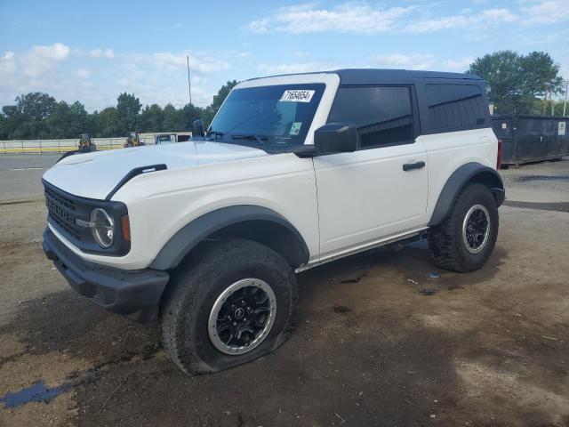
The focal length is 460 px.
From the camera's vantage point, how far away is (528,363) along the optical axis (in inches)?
123

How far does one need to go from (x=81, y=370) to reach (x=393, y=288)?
2867 mm

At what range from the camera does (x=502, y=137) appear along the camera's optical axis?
53.6 feet

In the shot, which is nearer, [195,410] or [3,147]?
[195,410]

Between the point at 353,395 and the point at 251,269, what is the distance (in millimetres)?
1012

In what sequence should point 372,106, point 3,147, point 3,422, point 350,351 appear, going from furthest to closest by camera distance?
point 3,147
point 372,106
point 350,351
point 3,422

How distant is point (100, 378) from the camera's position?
10.2 ft

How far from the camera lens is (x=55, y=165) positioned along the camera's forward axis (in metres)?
3.89

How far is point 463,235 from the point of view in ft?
15.4

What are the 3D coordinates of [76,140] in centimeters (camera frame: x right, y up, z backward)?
(-2280, 796, -5069)

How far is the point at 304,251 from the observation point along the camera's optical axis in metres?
3.45

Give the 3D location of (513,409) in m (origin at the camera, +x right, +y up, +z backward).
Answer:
(1.31, -1.13, -2.65)

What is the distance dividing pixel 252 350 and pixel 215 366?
0.29 metres

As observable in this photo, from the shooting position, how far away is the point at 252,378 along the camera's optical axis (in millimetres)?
3051

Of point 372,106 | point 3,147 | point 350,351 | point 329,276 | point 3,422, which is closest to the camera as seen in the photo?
point 3,422

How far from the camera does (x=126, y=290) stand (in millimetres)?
2641

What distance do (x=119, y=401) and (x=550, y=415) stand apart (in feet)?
8.27

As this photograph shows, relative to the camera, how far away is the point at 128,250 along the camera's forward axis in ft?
8.82

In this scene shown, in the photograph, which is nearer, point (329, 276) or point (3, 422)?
point (3, 422)

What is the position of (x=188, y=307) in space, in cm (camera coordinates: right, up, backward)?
(-60, -58, -287)

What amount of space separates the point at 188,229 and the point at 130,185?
435 mm

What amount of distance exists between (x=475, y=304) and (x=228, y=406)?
2491 mm
